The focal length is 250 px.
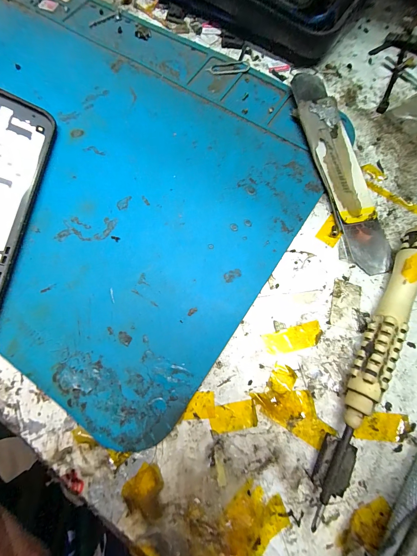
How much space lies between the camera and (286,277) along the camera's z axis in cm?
11.5

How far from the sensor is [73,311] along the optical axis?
0.112m

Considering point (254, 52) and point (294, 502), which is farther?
point (254, 52)

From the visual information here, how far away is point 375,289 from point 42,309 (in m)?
0.151

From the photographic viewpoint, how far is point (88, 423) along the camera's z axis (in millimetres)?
97

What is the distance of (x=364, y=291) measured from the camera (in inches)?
4.45

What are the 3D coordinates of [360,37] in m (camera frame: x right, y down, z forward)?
(0.096, -0.153, 0.157)

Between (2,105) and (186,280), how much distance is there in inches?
5.09

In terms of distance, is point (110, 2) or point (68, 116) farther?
point (110, 2)

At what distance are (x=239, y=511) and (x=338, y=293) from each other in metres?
0.094

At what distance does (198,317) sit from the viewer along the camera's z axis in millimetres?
109

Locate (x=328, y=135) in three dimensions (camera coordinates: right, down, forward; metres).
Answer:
(0.062, -0.074, 0.128)

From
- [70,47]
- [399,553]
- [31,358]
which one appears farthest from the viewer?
[70,47]

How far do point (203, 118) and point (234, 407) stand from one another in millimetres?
148

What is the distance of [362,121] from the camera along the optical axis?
0.456 feet

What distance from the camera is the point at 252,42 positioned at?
15.2 centimetres

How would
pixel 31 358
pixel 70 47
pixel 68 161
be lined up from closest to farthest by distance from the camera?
pixel 31 358 < pixel 68 161 < pixel 70 47

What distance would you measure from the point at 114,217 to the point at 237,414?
0.106m

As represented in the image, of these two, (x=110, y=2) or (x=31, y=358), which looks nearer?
(x=31, y=358)

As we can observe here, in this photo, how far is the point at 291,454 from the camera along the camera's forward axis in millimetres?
96

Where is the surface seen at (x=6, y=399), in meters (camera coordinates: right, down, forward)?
(-0.083, 0.050, 0.102)

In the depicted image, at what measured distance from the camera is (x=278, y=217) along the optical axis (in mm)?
122

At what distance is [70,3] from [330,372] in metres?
0.279
